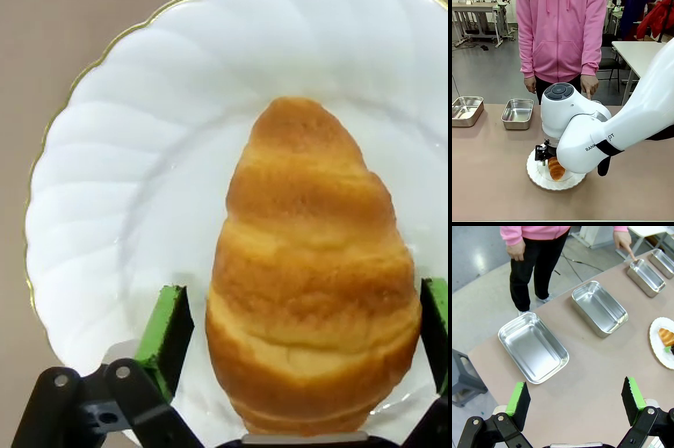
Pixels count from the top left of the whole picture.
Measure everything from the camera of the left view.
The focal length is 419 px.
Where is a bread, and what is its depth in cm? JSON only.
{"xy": [313, 274], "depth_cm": 10.8}
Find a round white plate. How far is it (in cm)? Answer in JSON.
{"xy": [120, 99], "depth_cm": 13.0}
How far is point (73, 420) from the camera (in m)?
0.085
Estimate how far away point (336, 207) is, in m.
0.110
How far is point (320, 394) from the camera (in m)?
0.106
